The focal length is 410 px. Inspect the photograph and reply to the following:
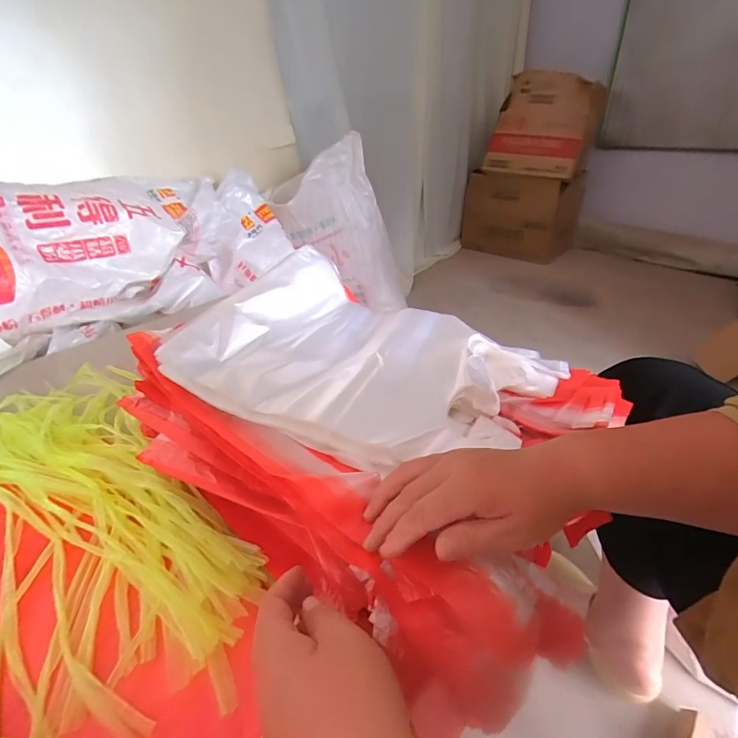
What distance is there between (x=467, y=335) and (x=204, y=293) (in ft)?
2.235

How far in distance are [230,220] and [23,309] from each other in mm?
491

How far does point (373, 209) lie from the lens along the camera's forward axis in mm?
1279

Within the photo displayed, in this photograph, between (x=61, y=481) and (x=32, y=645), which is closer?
(x=32, y=645)

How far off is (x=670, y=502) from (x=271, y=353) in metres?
0.389

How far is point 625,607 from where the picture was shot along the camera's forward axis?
640 millimetres

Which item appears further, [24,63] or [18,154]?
[18,154]

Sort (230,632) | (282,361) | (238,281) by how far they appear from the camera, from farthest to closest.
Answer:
(238,281), (282,361), (230,632)

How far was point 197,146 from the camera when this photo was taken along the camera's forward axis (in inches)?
58.30

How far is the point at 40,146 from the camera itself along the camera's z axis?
4.693ft

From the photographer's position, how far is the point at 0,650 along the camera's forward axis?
1.060ft

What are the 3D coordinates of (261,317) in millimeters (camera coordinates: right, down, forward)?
(-129, -61, 486)

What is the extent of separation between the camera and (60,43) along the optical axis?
122.7 cm

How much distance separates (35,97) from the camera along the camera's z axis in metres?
1.318

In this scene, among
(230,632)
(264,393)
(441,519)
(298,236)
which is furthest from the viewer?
(298,236)

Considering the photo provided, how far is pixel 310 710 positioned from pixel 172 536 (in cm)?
23.6

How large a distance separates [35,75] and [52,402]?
1.338 m

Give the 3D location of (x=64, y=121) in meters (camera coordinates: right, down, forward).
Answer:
(-1.042, -0.845, 1.389)

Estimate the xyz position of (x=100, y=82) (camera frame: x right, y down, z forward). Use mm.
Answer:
(-874, -932, 1323)

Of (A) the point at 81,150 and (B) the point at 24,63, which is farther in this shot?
(A) the point at 81,150

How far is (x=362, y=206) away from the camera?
4.074 feet

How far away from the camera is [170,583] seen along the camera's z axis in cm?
35.1

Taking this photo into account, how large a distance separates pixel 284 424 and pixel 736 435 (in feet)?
1.166
